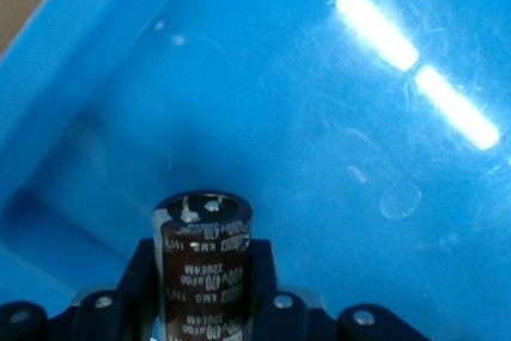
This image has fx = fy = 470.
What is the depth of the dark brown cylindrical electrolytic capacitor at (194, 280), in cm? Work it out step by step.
True size ≈ 2.6 cm
Edge pixels: (160, 280), (249, 280)
Apparent size = 249 - 160 = 89 px
Depth = focal length · true size / apparent size = 470 · 2.6 / 89 = 13.7 cm
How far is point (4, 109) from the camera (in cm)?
12.3
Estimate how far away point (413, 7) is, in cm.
15.4
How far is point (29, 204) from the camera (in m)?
0.17
